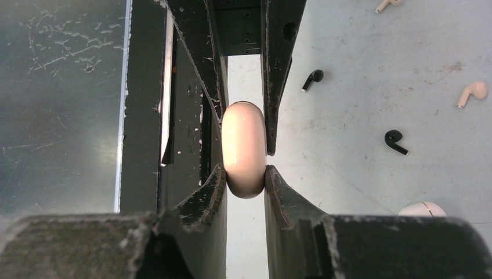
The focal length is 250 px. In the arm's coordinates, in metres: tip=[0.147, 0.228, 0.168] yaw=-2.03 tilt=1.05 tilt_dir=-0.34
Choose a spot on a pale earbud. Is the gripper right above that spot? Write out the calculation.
Pale earbud: at (477, 89)
Going straight down, the gripper lands at: (246, 169)
Error right in the image ≈ 0.215 m
Error up in the image ≈ 0.084 m
Image right, in the arm's axes = (cos(yaw), sin(yaw)) = (cos(-2.03), sin(-2.03)) = (-0.443, -0.896)
Image up, in the arm's axes = (-sin(yaw), cos(yaw)) = (0.896, -0.443)
Move = error right × image right + error up × image up = 0.215 × (-0.443, -0.896) + 0.084 × (0.896, -0.443) = (-0.020, -0.230) m
New position = tip + move = (0.147, 0.228) + (-0.020, -0.230) = (0.127, -0.002) m
Distance to move = √((-0.020)² + (-0.230)²) = 0.231 m
Lined up (within 0.02 m)? 0.231 ≥ 0.02, so no
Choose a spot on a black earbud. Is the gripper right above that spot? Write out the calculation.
Black earbud: at (315, 78)
Going straight down, the gripper lands at: (246, 169)
Error right in the image ≈ 0.051 m
Error up in the image ≈ 0.112 m
Image right, in the arm's axes = (cos(yaw), sin(yaw)) = (cos(-2.03), sin(-2.03)) = (-0.443, -0.896)
Image up, in the arm's axes = (-sin(yaw), cos(yaw)) = (0.896, -0.443)
Move = error right × image right + error up × image up = 0.051 × (-0.443, -0.896) + 0.112 × (0.896, -0.443) = (0.078, -0.095) m
New position = tip + move = (0.147, 0.228) + (0.078, -0.095) = (0.225, 0.133) m
Distance to move = √(0.078² + (-0.095)²) = 0.123 m
Lined up (within 0.02 m)? 0.123 ≥ 0.02, so no
